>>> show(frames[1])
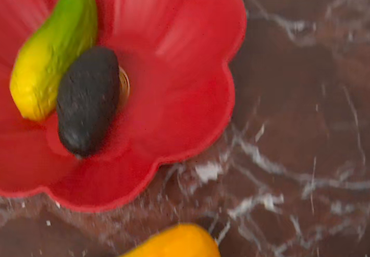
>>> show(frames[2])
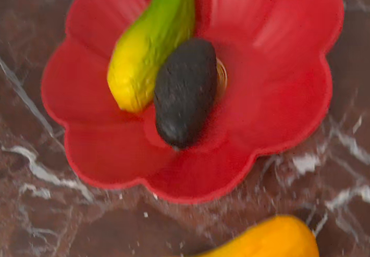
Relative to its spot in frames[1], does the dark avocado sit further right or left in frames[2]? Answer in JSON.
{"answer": "right"}
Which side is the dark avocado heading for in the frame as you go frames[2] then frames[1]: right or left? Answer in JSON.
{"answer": "left"}
